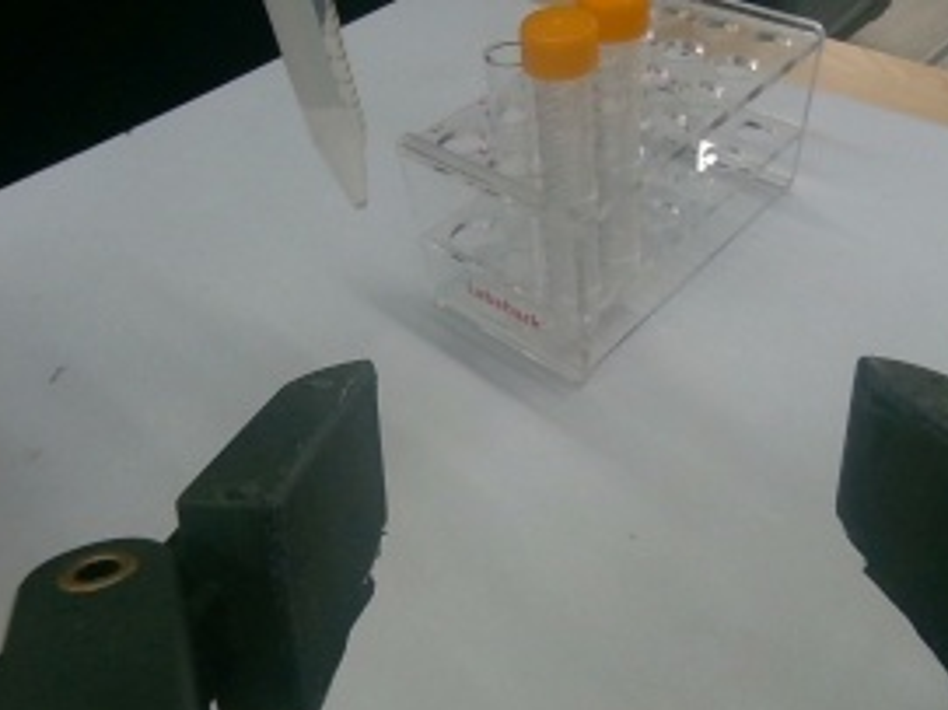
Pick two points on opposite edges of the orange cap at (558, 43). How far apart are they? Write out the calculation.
Actual size ~ 1.9 cm
Endpoints: (522, 43), (596, 43)
Apparent size = 596 - 522 = 74 px
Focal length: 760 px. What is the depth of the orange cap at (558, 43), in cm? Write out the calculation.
Depth = focal length * actual size / apparent size = 760 * 1.9 / 74 = 19.5 cm
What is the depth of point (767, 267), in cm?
31.6
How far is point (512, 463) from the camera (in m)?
0.259
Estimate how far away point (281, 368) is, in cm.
29.3
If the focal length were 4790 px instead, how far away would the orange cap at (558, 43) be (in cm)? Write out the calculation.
Depth = focal length * actual size / apparent size = 4790 * 1.9 / 74 = 123.0 cm
